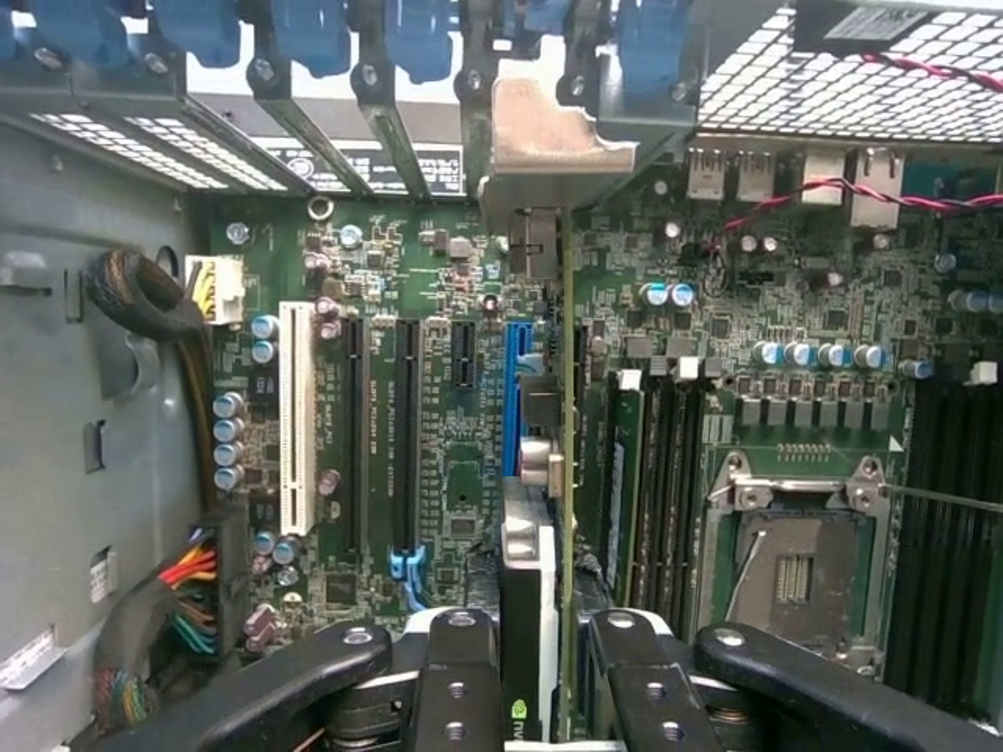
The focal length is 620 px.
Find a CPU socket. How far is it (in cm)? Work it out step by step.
Position in the image: (790, 572)
Edges: (701, 547), (887, 563)
Apparent size = √((887 - 701)² + (563 - 547)²) = 187 px
Physical size ≈ 7.9 cm
Distance = focal length · physical size / apparent size = 620 · 7.9 / 187 = 26.2 cm
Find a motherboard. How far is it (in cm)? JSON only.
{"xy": [439, 456], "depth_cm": 24.0}
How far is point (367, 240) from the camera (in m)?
0.230
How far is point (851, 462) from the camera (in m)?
0.246
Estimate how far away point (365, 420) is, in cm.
23.6
